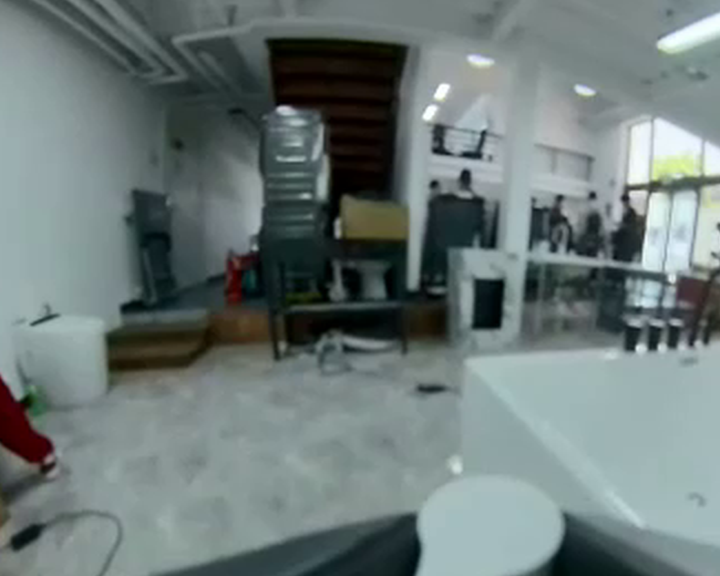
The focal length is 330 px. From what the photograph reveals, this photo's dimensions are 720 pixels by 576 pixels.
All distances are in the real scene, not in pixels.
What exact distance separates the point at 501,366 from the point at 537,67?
3.22 m

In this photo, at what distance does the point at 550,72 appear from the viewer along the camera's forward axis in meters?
2.66

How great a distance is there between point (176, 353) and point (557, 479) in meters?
2.67

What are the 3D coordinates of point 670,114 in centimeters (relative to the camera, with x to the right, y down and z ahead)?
(332.9, -231.8, 268.5)

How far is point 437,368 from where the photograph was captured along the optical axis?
2115mm

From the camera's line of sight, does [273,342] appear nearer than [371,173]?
Yes

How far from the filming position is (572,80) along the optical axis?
266.9cm

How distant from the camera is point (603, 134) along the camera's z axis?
6.41 meters

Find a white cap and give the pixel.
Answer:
(477, 557)

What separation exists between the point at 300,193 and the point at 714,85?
4.37m

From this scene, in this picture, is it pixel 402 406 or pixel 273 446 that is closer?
pixel 273 446

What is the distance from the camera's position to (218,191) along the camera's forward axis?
527.6 centimetres

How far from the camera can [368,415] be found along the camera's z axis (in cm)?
156.0

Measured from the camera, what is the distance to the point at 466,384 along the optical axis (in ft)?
2.29

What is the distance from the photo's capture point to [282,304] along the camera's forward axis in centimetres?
269.6

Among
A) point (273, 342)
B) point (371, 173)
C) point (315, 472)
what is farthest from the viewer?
point (371, 173)

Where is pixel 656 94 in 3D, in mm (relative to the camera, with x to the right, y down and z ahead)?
(2905, -2344, 2514)

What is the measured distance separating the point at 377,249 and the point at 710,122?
15.205ft
